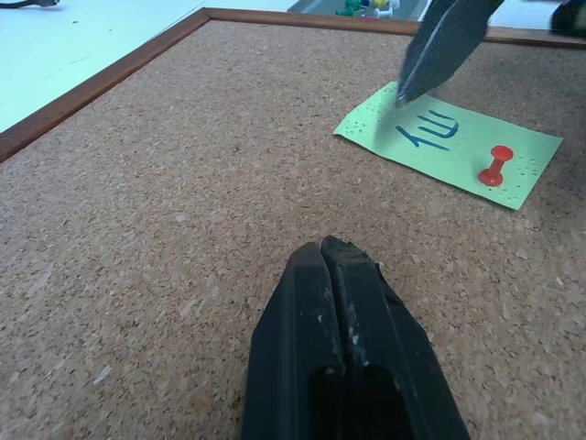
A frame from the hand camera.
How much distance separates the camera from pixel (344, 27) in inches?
9.0 inches
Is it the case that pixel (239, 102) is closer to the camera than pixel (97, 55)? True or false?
true
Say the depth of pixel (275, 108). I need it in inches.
6.7 inches
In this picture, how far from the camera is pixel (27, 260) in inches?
4.7 inches
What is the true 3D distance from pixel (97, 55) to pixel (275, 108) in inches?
7.1 inches
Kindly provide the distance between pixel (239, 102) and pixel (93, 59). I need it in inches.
6.3 inches
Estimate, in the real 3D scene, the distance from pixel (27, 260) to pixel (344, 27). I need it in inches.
8.4 inches
